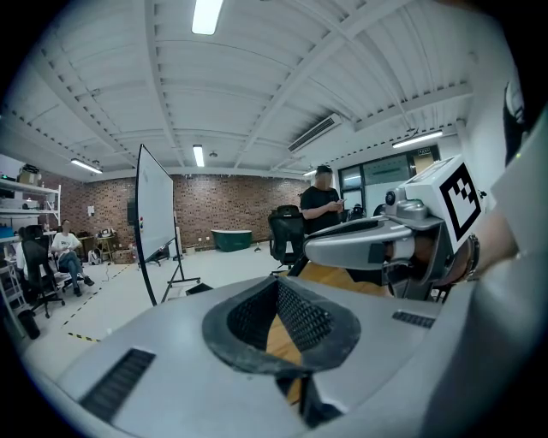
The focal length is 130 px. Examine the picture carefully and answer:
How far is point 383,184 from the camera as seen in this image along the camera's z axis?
3.601 metres

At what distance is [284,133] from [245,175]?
2.225 meters

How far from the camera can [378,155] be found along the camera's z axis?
3466mm

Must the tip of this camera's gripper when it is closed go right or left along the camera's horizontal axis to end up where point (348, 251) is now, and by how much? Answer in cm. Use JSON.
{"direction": "right", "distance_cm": 5.8}

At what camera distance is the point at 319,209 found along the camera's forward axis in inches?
52.70

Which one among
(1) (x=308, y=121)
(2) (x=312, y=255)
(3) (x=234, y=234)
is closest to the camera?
(2) (x=312, y=255)

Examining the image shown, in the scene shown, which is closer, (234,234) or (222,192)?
(234,234)

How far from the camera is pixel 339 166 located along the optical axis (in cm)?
464.4

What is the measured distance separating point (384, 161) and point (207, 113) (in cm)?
524.4

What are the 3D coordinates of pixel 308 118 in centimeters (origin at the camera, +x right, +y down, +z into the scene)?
(68.2, -196.8, 220.7)

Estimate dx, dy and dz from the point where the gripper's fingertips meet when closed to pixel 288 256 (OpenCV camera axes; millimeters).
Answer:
(183, 495, 1586)

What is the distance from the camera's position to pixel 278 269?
2369mm

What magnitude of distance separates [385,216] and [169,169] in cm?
487.6

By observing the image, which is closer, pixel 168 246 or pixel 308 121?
pixel 308 121

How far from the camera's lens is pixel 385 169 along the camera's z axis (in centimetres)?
347.7

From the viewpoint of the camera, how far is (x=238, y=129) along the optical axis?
2478 millimetres

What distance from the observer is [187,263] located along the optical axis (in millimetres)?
2697

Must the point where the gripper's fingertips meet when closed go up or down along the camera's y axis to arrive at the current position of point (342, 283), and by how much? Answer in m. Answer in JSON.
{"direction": "down", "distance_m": 0.324}

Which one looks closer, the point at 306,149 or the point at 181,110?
the point at 181,110

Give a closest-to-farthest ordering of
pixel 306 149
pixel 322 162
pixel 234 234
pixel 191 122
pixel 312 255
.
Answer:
1. pixel 312 255
2. pixel 191 122
3. pixel 306 149
4. pixel 234 234
5. pixel 322 162

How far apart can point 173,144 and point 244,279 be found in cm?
316.6

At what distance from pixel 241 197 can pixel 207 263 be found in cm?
246.1

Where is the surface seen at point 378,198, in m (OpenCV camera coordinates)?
(3.594, -0.613, 3.750)

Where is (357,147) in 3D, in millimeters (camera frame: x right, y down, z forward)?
(2588, -2142, 3377)

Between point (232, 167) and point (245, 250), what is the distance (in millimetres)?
2875

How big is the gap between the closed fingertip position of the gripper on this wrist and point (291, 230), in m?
1.588

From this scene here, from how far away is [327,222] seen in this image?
140.1 cm
